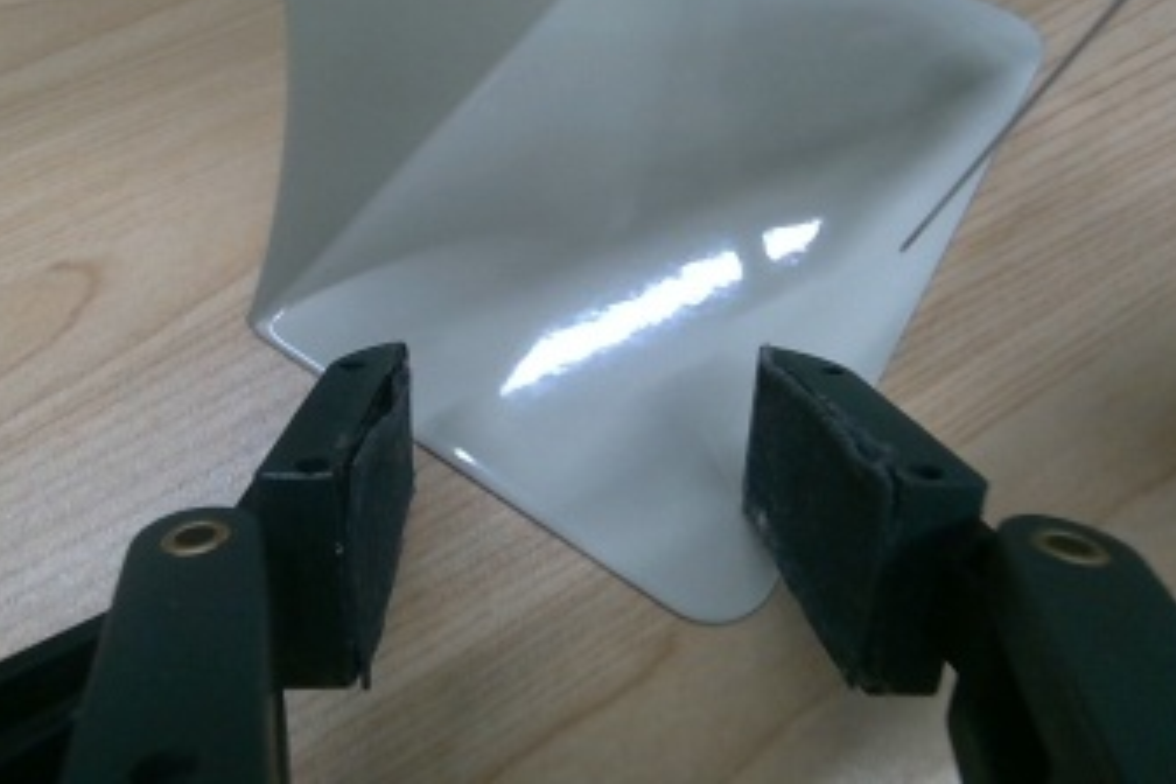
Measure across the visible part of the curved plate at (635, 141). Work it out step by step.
Real span ≈ 12.1 cm
Edges: (293, 33), (895, 339)
Apparent span = √((895 − 293)² + (339 − 33)²) = 675 px
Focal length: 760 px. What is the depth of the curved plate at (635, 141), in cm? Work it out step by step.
Depth = focal length × real span ÷ apparent span = 760 × 12.1 ÷ 675 = 13.6 cm
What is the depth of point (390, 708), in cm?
9.6
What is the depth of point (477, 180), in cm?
13.1
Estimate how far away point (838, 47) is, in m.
0.15
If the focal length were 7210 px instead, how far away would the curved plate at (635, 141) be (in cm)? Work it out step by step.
Depth = focal length × real span ÷ apparent span = 7210 × 12.1 ÷ 675 = 129.2 cm
